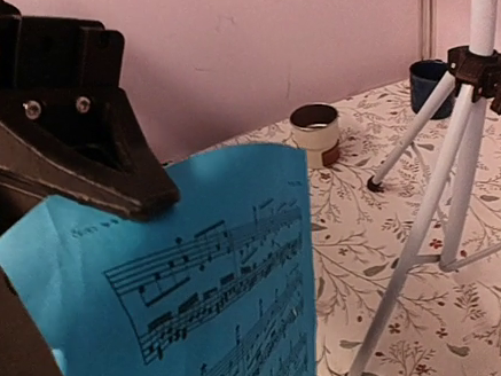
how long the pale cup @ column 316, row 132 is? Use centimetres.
10.4 centimetres
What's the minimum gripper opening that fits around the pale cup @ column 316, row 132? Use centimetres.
7.2 centimetres
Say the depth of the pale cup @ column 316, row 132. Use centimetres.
57.1 centimetres
